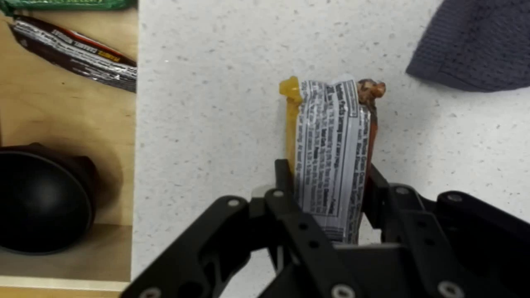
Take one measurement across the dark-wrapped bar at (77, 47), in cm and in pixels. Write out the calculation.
Real size ≈ 3.7 cm
Edge pixels: (67, 70), (83, 35)
Apparent size = √((83 - 67)² + (70 - 35)²) = 38 px
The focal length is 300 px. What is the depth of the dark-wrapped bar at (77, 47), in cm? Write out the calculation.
Depth = focal length × real size / apparent size = 300 × 3.7 / 38 = 29.2 cm
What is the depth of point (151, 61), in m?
0.171
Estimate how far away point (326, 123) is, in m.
0.137
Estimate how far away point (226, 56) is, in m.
0.176
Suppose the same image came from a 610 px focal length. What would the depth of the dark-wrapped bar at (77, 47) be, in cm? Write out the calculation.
Depth = focal length × real size / apparent size = 610 × 3.7 / 38 = 59.4 cm
